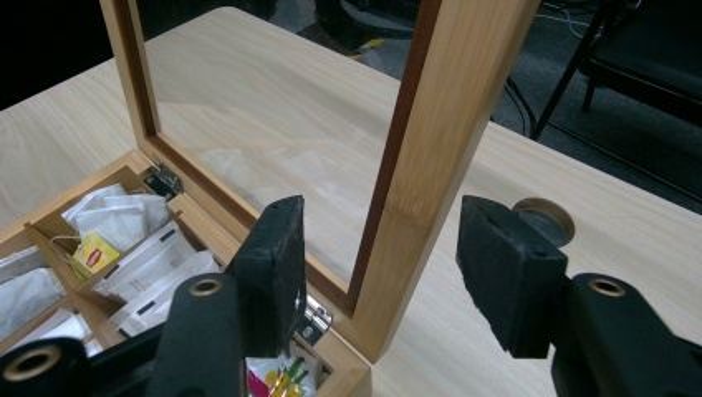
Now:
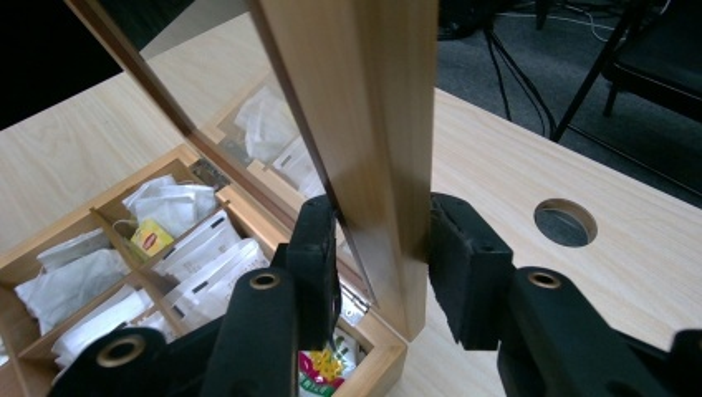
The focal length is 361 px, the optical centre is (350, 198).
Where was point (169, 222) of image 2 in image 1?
[116, 236]
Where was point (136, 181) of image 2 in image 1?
[79, 192]
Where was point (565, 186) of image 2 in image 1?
[542, 184]
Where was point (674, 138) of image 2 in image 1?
[650, 132]
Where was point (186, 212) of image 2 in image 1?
[134, 224]
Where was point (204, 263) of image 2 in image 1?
[154, 280]
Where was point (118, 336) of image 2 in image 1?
on the gripper
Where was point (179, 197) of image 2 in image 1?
[126, 208]
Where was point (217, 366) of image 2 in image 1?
on the gripper
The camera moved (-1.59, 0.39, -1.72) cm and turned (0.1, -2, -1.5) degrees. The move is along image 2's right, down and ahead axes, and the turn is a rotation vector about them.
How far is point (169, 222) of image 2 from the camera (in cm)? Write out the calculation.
In image 1: (116, 236)
Lens distortion: small
Without the rotation = (116, 236) rotated by (-0.1, 2, 1.5) degrees = (133, 230)
Shift in x = 133 - 169 = -36 px
Pixels from centre = 133 - 350 = -217 px
Depth = (focal length × move right - pixels from centre × move ahead) / shift = (361 × (-1.59) - (-217) × (-1.72)) / (-36) = (-573.99 - 373.24) / (-36) = -947.23 / (-36) = 26.3 cm
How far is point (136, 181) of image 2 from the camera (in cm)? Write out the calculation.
In image 1: (79, 192)
Lens distortion: small
Without the rotation = (79, 192) rotated by (-0.1, 2, 1.5) degrees = (98, 186)
Shift in x = 98 - 136 = -38 px
Pixels from centre = 98 - 350 = -252 px
Depth = (focal length × move right - pixels from centre × move ahead) / shift = (361 × (-1.59) - (-252) × (-1.72)) / (-38) = (-573.99 - 433.44) / (-38) = -1007.43 / (-38) = 26.5 cm
